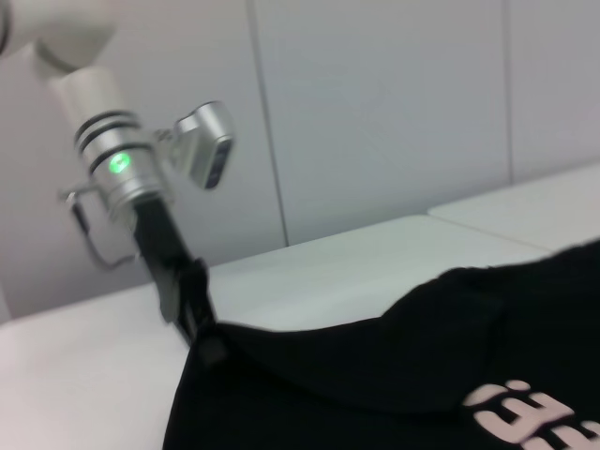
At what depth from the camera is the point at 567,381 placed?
0.382 meters

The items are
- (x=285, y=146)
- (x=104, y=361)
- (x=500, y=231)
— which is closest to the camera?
(x=104, y=361)

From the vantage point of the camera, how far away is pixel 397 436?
0.357 meters

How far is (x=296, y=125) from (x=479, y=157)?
0.304 meters

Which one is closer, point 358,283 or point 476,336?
point 476,336

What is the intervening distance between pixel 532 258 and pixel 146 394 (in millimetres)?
401

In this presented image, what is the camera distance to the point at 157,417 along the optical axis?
436 millimetres

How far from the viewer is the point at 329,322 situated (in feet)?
1.756

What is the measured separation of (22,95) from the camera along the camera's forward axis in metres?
0.694

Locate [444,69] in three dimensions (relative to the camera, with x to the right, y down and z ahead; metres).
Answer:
(0.206, -0.234, 0.848)

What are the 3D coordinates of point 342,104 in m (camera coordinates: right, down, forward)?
(0.053, -0.177, 0.818)

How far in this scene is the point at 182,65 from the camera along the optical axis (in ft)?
2.436

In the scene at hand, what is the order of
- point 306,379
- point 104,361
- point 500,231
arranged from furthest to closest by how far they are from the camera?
point 500,231
point 104,361
point 306,379

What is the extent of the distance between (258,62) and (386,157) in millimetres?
236

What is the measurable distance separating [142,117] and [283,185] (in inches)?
8.38

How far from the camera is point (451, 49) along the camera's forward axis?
84.3 centimetres

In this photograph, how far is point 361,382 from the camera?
42.2 centimetres

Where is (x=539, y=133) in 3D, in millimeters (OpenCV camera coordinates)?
(376, -151, 921)

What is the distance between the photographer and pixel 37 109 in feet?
2.307

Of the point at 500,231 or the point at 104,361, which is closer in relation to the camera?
the point at 104,361

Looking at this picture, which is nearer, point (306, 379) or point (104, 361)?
point (306, 379)

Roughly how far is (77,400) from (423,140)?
602 mm

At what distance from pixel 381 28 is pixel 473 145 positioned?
23.6cm
